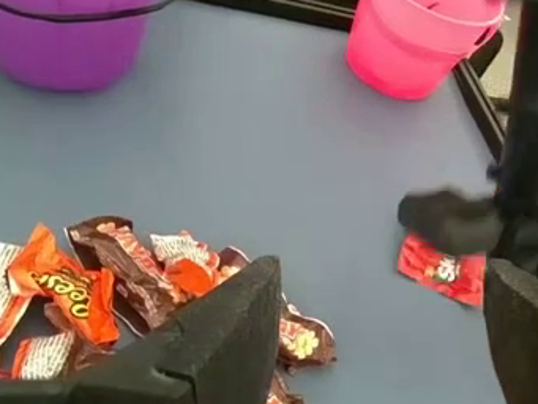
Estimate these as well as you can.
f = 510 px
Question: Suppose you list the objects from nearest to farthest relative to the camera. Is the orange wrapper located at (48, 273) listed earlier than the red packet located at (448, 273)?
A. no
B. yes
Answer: B. yes

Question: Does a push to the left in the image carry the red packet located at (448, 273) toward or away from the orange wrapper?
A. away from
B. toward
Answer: B. toward

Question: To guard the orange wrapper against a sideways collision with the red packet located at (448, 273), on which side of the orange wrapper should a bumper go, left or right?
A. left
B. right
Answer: B. right

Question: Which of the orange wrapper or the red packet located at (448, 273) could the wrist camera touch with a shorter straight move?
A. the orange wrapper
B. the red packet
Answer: A. the orange wrapper

